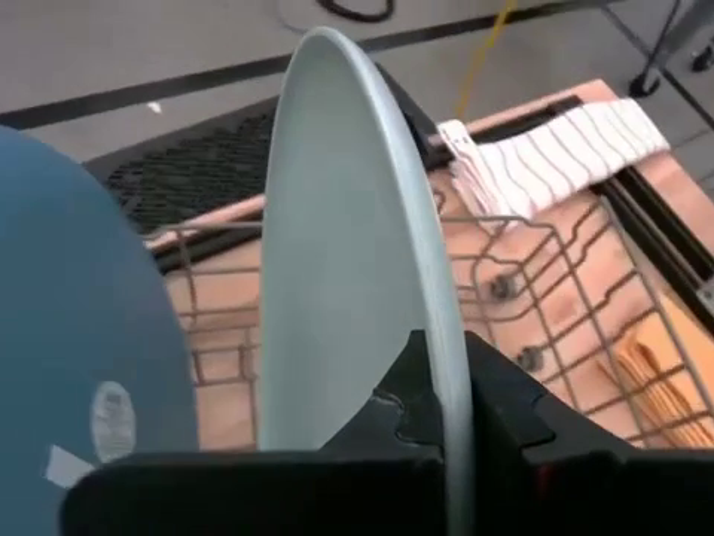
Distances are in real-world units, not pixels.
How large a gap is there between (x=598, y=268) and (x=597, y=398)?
6.20 inches

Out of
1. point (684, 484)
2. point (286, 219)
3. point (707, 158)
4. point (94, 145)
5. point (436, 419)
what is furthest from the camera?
point (707, 158)

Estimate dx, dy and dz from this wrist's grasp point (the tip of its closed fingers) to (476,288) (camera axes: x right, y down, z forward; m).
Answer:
(0.103, 0.001, 0.377)

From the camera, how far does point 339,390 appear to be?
0.584ft

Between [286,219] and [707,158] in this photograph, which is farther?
[707,158]

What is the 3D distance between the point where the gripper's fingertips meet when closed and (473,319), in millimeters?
374

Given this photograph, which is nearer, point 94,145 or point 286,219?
point 286,219

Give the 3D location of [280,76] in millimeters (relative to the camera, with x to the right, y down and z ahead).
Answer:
(-263, -671, 1725)

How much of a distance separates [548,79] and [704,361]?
1.891 meters

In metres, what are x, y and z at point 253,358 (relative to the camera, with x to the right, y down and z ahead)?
(-0.083, 0.073, 0.401)

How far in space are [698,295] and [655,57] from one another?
1.959 metres

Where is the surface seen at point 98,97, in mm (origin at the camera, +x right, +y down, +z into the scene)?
(-768, -511, 1519)

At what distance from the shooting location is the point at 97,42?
1.611 metres

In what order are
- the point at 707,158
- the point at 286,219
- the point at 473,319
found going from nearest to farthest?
the point at 286,219 < the point at 473,319 < the point at 707,158

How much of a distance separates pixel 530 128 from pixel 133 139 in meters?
1.259

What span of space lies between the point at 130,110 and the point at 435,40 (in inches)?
47.63

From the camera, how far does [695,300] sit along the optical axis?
0.522 metres

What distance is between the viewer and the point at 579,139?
589 mm

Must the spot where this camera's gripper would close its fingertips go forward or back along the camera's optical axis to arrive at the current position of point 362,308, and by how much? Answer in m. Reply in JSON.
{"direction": "forward", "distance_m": 0.056}

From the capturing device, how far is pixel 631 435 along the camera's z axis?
0.447 meters

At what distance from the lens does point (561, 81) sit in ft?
6.778

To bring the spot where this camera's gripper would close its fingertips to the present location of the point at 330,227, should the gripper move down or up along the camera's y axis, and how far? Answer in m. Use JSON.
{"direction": "up", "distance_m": 0.035}

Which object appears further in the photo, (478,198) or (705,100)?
(705,100)

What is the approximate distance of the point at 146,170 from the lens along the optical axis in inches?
28.12

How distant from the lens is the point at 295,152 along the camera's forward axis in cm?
19.8

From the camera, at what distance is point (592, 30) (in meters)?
2.317
